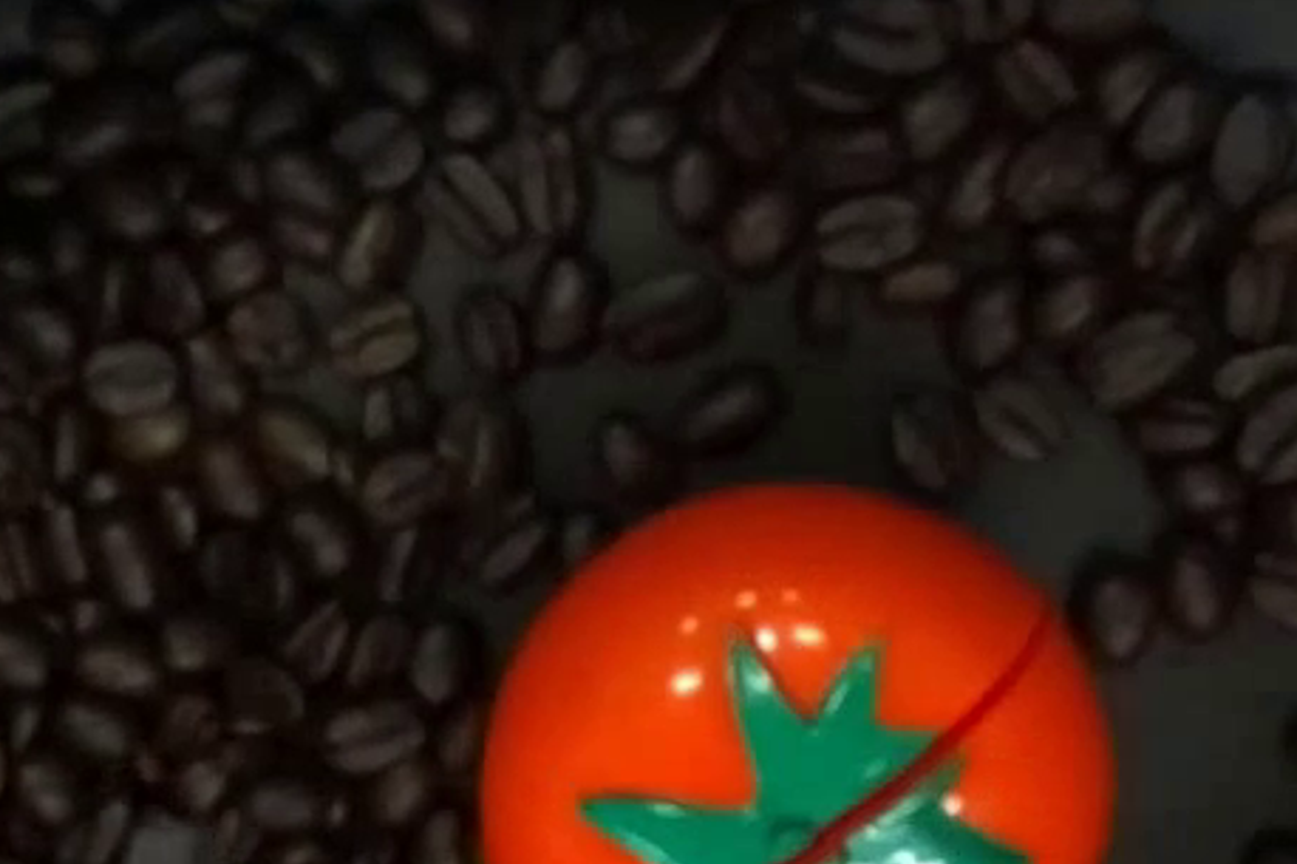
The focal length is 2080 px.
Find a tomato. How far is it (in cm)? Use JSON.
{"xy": [802, 743], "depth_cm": 19.1}
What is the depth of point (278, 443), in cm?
22.9
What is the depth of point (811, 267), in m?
0.218
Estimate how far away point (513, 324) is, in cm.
22.2
